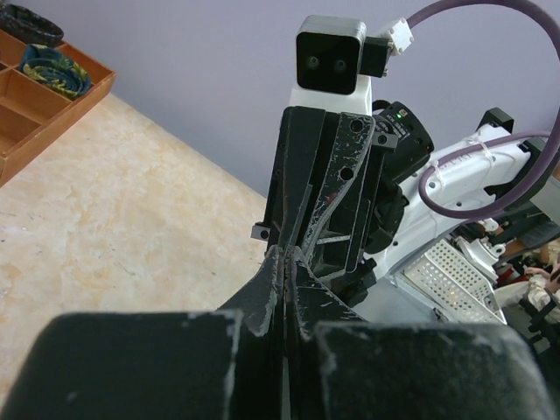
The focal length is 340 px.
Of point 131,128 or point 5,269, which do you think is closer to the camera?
point 5,269

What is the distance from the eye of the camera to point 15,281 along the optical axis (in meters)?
0.33

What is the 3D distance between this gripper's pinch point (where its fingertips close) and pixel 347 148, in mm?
85

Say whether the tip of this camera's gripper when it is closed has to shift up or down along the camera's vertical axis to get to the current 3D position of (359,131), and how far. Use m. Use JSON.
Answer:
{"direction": "up", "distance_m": 0.066}

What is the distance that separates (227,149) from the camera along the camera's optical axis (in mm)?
753

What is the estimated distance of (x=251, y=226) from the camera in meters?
0.64

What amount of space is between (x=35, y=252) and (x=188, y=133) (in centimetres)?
43.9

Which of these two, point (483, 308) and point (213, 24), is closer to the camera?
point (213, 24)

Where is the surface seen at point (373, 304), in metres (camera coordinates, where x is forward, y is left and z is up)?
(0.701, -0.182, -0.194)

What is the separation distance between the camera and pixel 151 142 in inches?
25.03

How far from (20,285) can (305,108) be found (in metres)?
0.33

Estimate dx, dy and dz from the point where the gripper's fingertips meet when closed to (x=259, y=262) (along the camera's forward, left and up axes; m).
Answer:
(0.435, 0.044, -0.070)

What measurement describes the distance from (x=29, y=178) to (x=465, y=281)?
3.598 feet

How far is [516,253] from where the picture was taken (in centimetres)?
132.8

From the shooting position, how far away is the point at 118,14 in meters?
0.64

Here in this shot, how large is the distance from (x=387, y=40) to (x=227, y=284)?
39.0cm

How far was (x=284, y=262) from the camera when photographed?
12.2cm

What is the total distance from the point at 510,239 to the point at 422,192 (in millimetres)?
1184

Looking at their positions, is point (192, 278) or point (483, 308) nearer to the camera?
point (192, 278)

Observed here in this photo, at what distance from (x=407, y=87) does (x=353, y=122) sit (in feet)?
1.72

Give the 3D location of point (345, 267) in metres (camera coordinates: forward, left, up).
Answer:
(0.220, -0.039, -0.036)

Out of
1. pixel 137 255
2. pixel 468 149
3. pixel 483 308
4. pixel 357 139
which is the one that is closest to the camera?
pixel 357 139

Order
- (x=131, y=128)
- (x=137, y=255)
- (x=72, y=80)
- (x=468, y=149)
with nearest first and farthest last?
(x=468, y=149) < (x=137, y=255) < (x=72, y=80) < (x=131, y=128)

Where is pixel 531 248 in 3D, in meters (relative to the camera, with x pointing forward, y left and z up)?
(1.291, -0.943, -0.143)

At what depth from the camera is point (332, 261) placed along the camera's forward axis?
0.22m

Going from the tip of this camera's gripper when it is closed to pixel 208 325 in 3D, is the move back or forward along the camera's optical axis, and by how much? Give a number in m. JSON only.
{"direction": "back", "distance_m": 0.116}

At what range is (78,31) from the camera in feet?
2.18
